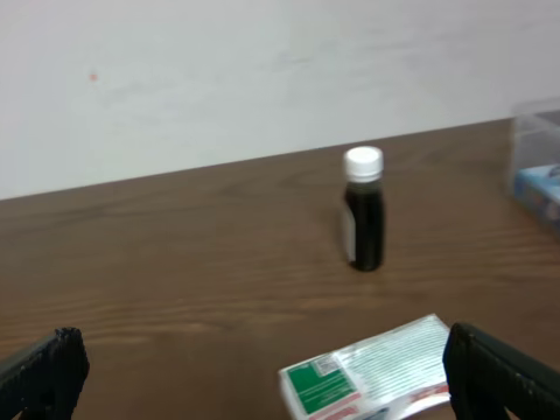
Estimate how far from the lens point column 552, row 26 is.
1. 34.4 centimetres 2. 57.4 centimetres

2.

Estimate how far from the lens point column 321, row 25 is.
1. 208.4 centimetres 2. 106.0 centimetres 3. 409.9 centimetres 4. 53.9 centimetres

4.

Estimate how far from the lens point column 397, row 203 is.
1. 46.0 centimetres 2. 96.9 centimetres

1.

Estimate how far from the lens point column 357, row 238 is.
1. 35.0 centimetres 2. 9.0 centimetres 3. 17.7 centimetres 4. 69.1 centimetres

1.

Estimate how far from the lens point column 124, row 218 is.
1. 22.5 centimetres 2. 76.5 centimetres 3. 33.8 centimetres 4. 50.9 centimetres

4.

